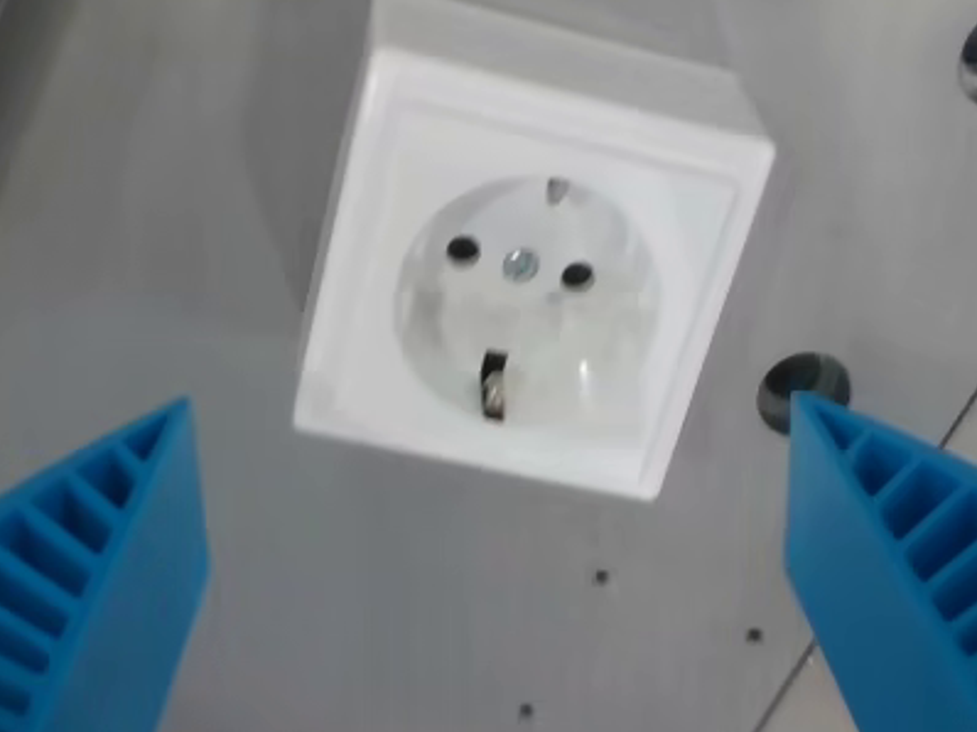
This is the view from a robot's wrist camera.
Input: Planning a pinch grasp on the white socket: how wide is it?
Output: Approximately 0.060 m
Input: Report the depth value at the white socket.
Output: Approximately 0.229 m
